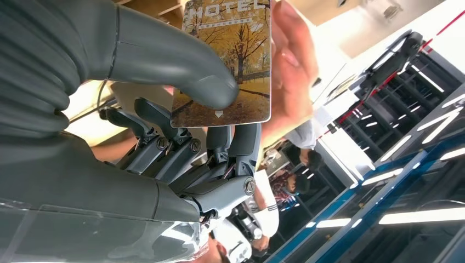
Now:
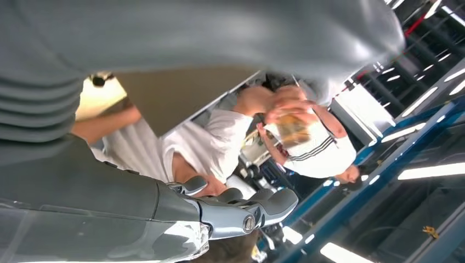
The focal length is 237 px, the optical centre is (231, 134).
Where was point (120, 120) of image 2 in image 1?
[119, 150]
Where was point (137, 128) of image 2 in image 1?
hidden
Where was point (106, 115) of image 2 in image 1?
[107, 144]
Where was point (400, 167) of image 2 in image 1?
[381, 212]
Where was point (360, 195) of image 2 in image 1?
[343, 239]
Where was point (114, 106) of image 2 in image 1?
[113, 137]
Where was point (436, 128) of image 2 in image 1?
[412, 174]
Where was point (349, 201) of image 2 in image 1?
[332, 245]
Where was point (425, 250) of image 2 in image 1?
out of view
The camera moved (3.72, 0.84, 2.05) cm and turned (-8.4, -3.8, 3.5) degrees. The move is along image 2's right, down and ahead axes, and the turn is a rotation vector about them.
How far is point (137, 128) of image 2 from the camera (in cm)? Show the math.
Same point in image 1: hidden, so can't triangulate
Depth by eye ≈ 68.2 cm
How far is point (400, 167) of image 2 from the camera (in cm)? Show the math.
Same point in image 1: (381, 212)
Lens distortion: small
Without the rotation = (381, 212) rotated by (8.4, 3.8, -3.5) degrees = (402, 168)
Parallax in x = 402 - 400 = 2 px, too small to triangulate
Depth by eye ≈ 369.2 cm
